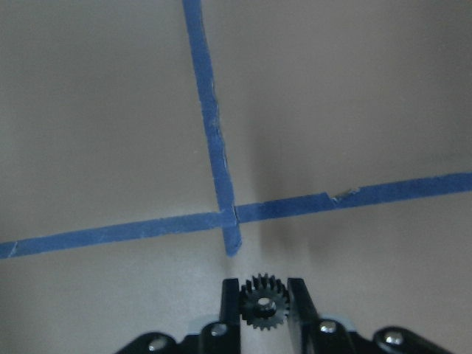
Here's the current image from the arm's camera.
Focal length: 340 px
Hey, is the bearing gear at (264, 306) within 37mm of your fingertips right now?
Yes
